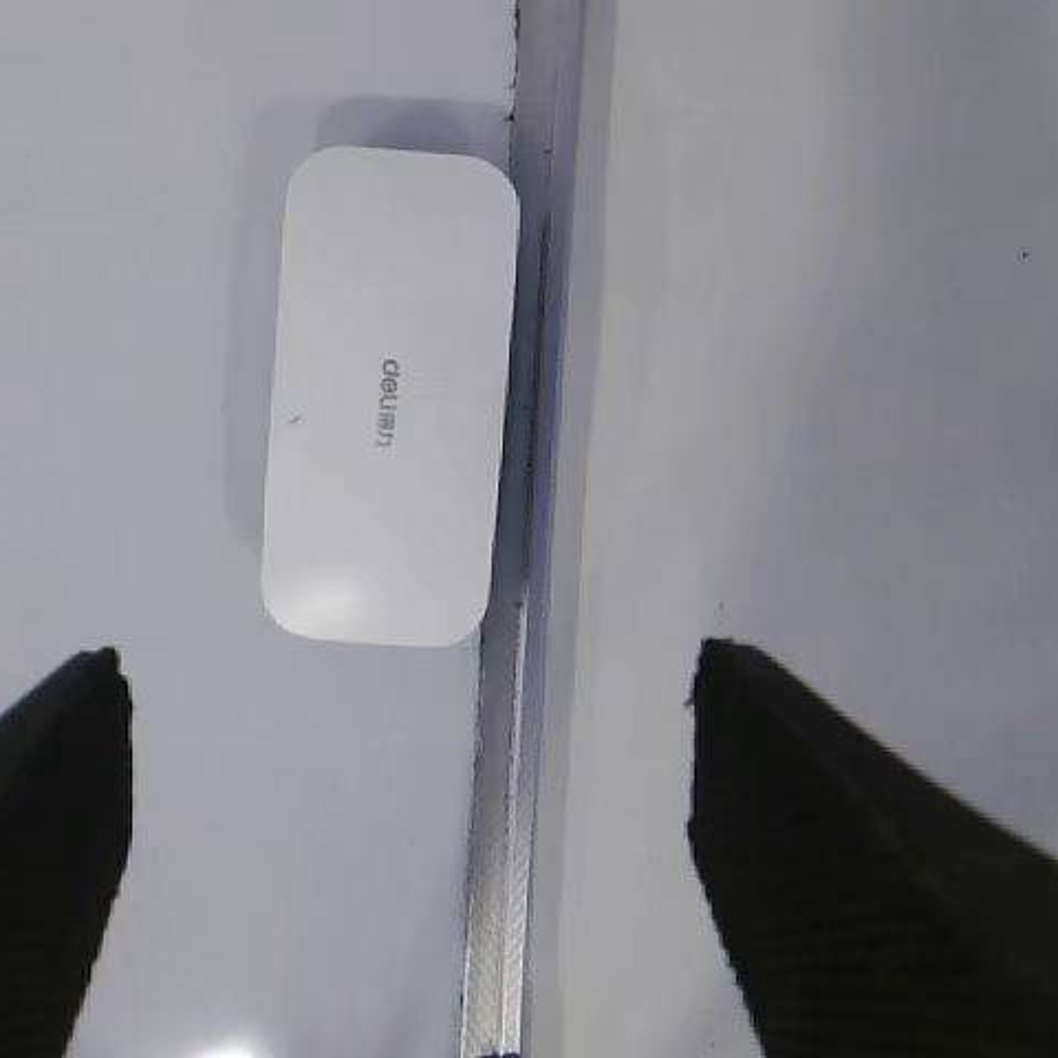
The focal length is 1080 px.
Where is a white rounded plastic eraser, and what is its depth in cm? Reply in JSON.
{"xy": [397, 236], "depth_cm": 28.1}
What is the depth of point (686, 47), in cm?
31.3
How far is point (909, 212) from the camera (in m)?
0.316
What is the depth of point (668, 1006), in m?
0.333
